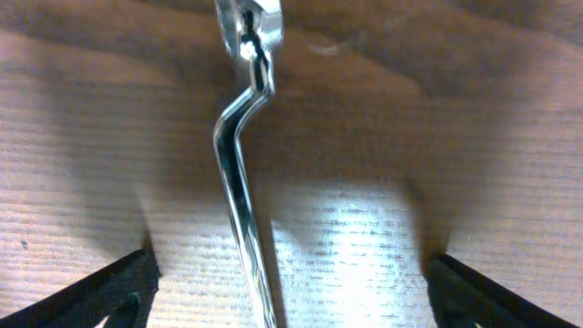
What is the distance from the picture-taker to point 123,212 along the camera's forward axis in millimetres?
89

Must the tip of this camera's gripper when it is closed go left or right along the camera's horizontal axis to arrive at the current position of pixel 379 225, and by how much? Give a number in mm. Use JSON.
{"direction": "right", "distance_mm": 27}

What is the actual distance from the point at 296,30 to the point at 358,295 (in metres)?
0.086

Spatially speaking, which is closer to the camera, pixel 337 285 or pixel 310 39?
pixel 310 39

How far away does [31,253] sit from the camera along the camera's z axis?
9.5 cm

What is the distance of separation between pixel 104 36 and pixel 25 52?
0.066ft

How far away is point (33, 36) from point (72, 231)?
57mm

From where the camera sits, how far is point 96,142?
0.080m

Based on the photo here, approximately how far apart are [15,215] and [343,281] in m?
0.105

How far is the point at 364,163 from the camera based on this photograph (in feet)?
0.268

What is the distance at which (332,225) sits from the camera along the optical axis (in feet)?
0.295

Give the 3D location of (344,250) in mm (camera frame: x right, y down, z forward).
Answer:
(16, 27, 94)

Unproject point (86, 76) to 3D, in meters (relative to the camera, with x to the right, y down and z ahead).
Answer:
(-0.052, -0.022, 0.073)

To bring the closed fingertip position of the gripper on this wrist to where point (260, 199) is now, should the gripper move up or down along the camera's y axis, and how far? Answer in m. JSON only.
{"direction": "up", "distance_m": 0.024}

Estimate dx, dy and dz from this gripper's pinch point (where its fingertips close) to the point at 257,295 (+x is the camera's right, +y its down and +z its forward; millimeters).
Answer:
(-12, 11, 6)

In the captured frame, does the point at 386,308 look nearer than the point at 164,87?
No

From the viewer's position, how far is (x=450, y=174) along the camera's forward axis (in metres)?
0.083

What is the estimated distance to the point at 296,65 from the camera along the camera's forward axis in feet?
0.233

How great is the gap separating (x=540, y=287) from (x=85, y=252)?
153 mm

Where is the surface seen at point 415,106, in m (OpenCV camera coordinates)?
(0.031, -0.015, 0.075)

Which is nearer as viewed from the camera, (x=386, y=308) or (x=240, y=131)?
(x=240, y=131)

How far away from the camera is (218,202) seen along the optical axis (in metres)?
0.087

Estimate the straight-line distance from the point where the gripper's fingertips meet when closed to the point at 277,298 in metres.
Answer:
0.016

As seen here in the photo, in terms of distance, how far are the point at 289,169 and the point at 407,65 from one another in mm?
40

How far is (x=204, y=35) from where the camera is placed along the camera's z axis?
69mm
